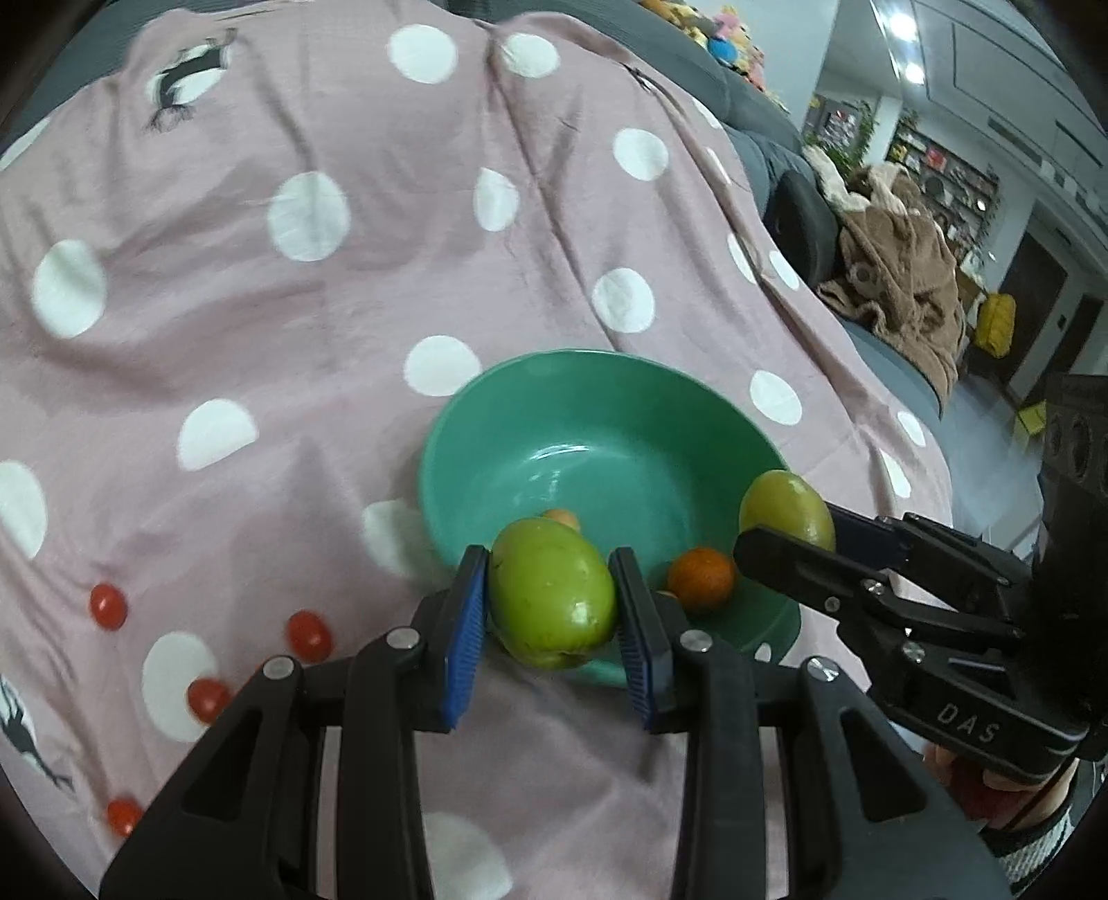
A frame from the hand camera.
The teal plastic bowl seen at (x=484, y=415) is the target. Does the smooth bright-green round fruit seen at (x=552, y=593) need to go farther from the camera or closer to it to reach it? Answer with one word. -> farther
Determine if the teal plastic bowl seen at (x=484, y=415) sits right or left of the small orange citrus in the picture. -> left
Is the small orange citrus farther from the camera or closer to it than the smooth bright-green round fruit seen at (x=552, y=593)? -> farther
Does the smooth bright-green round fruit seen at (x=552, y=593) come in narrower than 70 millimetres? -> yes
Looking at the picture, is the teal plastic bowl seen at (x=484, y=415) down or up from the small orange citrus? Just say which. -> up
